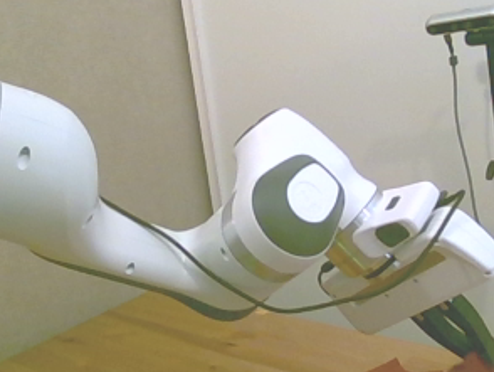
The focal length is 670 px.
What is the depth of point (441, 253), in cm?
61.9
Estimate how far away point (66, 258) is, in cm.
54.1
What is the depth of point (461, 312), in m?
0.662
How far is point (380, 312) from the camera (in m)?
0.707
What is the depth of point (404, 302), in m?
0.680
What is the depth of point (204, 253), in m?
0.610
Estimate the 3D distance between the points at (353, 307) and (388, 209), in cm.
14.5
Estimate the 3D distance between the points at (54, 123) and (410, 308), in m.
0.403
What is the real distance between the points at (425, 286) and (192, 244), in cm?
23.1
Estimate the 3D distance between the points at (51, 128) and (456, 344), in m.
0.460
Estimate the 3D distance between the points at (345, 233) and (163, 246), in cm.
17.2
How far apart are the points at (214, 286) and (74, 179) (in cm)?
19.5
